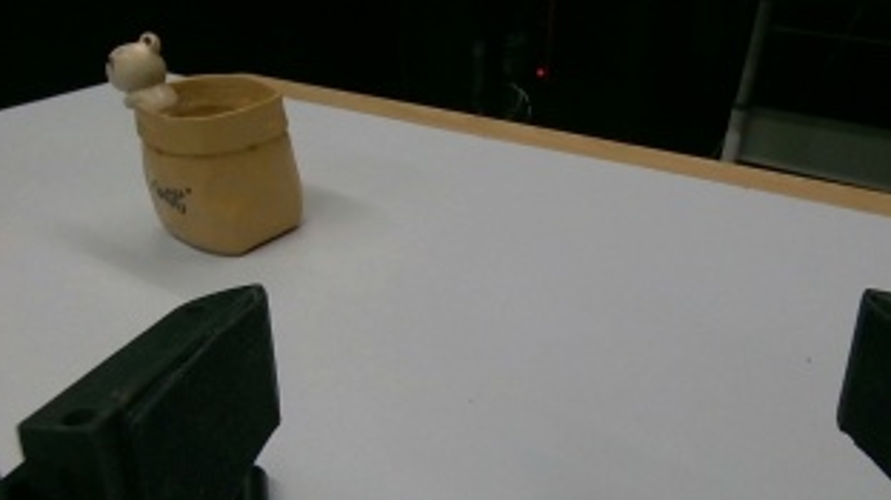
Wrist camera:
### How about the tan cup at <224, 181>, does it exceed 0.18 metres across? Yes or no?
no

